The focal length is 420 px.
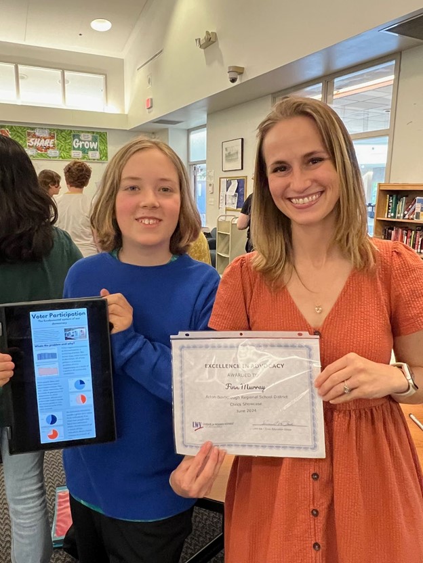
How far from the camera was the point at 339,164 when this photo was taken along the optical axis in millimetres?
929

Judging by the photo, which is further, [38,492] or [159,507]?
[38,492]

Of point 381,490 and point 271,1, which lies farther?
point 271,1

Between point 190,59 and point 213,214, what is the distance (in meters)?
2.78

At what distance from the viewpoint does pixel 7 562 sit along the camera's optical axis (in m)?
1.87

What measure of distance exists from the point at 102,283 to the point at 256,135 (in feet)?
1.81

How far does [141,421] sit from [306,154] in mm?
762

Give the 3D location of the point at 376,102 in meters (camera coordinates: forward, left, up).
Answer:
(5.16, -2.02, 2.19)

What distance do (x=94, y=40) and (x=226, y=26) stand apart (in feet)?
15.5

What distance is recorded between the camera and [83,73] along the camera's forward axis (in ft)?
32.4

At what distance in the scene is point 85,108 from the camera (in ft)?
33.3

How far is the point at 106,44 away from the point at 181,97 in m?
3.64

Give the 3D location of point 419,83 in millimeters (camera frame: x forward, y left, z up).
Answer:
(4410, -2178, 2072)

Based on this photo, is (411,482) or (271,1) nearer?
(411,482)

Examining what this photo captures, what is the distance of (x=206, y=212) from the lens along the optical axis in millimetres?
8781

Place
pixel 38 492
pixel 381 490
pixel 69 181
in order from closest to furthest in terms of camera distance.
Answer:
1. pixel 381 490
2. pixel 38 492
3. pixel 69 181

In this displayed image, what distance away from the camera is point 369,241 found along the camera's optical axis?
943 millimetres

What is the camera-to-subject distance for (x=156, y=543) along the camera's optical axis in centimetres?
109

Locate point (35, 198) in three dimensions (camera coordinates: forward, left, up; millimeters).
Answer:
(1319, 550, 260)

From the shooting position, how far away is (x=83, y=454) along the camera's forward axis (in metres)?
1.11

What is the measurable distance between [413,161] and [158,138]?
416cm

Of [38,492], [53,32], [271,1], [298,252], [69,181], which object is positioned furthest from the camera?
[53,32]

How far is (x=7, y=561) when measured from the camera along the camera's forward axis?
1875mm
